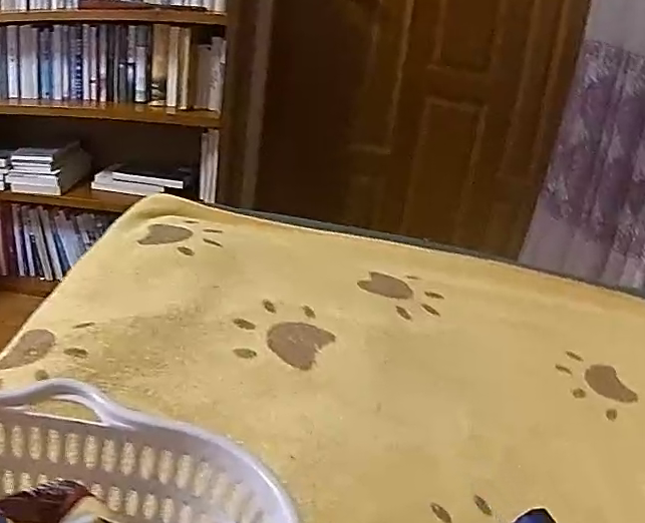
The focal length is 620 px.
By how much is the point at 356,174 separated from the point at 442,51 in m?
0.433

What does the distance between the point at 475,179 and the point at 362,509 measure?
1.560 m

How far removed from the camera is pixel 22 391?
19.8 cm

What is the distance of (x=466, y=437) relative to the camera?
32.9 cm

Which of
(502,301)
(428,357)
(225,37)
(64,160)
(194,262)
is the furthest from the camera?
(64,160)

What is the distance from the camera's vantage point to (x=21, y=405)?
19.6 centimetres

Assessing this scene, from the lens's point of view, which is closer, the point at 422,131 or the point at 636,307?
the point at 636,307

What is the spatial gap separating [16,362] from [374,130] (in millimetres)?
1494

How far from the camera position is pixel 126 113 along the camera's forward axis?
4.937 ft

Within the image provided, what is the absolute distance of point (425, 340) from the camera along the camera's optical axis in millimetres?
406

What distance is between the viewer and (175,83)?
1.486 metres

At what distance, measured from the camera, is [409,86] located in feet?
5.385

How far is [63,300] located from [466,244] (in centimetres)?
156.1

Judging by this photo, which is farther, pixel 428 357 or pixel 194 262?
pixel 194 262

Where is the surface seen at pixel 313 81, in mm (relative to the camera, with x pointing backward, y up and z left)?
(-1657, 497, 18)

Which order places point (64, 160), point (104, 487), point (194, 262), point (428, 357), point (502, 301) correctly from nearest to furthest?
point (104, 487) < point (428, 357) < point (194, 262) < point (502, 301) < point (64, 160)

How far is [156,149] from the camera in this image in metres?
1.691

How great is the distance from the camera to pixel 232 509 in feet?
0.652

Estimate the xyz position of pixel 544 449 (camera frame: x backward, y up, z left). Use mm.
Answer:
(-332, -105, -131)

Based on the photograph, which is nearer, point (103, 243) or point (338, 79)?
point (103, 243)

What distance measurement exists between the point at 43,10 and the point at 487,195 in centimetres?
131.7

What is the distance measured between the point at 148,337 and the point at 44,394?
0.139m

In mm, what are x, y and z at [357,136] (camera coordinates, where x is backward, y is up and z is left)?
(-1713, 351, -101)
